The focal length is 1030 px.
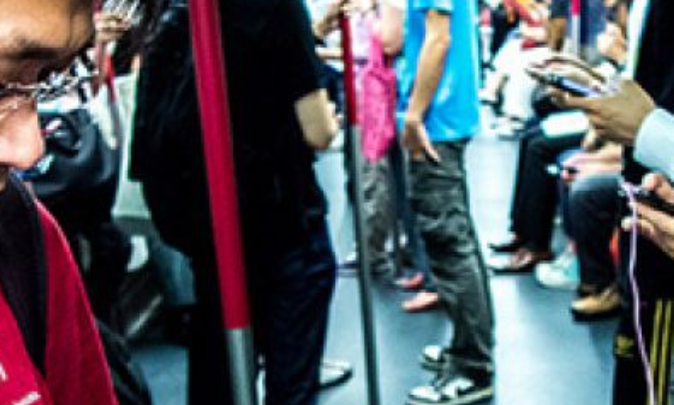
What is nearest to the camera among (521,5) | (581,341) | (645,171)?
(645,171)

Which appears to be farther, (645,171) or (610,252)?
(610,252)

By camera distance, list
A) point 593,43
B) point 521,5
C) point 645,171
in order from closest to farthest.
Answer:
point 645,171 < point 593,43 < point 521,5

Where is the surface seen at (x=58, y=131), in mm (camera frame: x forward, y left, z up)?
(2895, 758, 193)

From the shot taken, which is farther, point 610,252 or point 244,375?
point 610,252

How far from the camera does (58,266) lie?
1.23 metres

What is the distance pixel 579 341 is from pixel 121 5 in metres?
3.85

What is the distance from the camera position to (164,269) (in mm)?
4535

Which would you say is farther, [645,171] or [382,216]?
[382,216]

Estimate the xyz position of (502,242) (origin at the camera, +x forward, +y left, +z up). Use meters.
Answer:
(6.04, -0.98, -0.24)

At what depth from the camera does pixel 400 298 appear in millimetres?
5306

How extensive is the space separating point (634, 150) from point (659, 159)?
0.47 feet

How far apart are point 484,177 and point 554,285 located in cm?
249

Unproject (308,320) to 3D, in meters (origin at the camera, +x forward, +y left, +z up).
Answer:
(3.02, 0.08, -0.34)

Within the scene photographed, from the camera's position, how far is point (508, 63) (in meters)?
8.71

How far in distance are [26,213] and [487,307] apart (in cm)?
299

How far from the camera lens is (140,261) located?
501 cm

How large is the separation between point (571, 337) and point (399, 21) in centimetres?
162

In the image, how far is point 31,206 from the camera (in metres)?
1.22

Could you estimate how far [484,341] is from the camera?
4039 mm

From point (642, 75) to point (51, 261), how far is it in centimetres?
169

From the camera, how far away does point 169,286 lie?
4.57 m

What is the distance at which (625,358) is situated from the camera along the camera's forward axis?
2388mm
